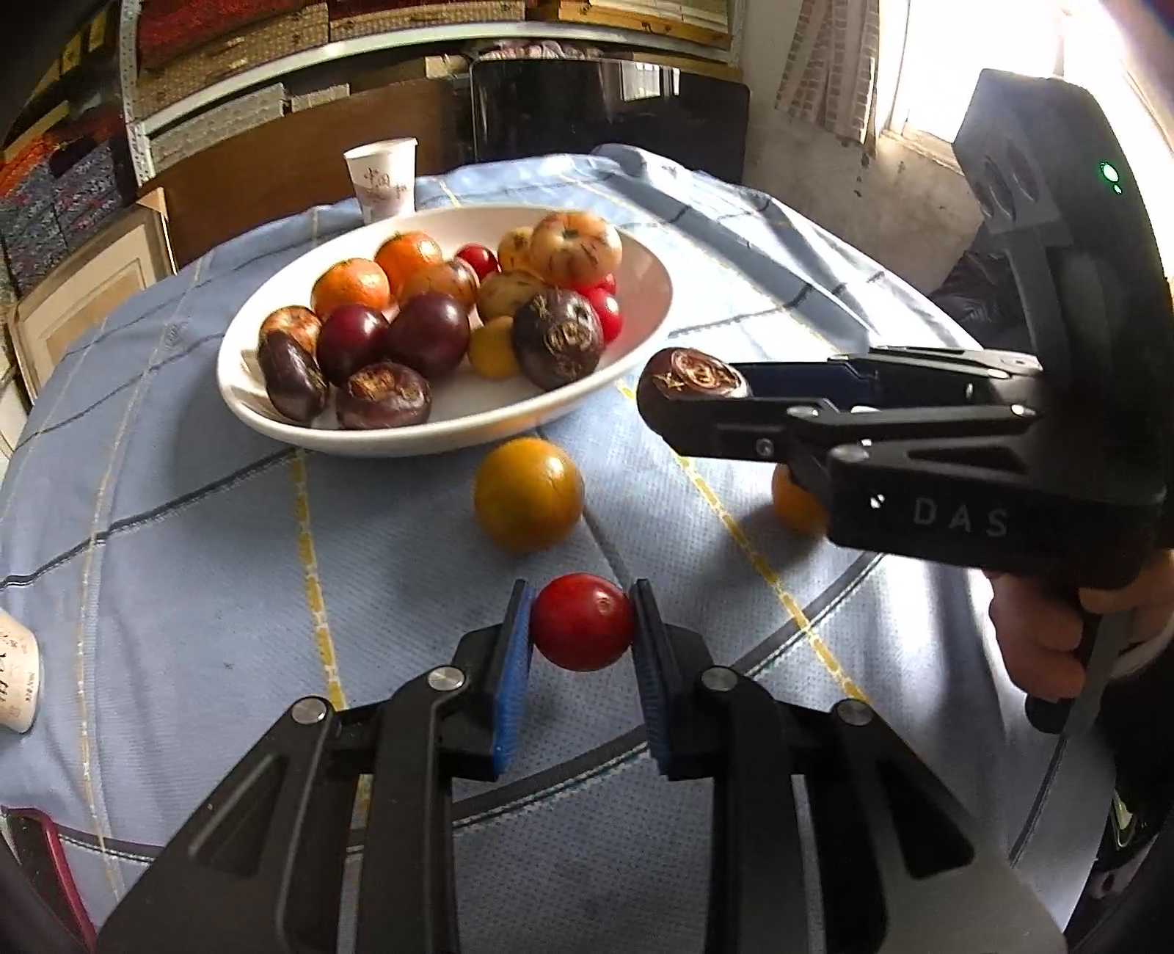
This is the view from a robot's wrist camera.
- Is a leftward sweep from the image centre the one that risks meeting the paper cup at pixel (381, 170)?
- yes
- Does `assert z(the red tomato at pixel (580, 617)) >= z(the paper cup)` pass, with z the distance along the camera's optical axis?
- no
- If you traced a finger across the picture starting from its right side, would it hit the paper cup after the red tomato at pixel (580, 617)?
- yes
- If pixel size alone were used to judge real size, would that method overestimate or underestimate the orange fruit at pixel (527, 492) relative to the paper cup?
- overestimate
